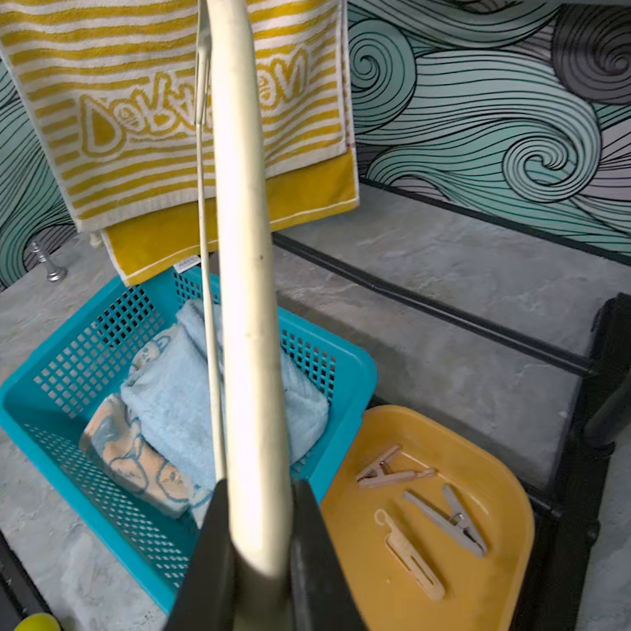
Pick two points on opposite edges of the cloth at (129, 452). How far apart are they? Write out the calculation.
Real span ≈ 15.4 cm
Endpoints: (93, 414), (185, 510)
Apparent span = sqrt((185 - 93)^2 + (510 - 414)^2) = 133 px
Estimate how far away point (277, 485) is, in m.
0.074
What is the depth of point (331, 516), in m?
0.419
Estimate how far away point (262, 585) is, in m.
0.067
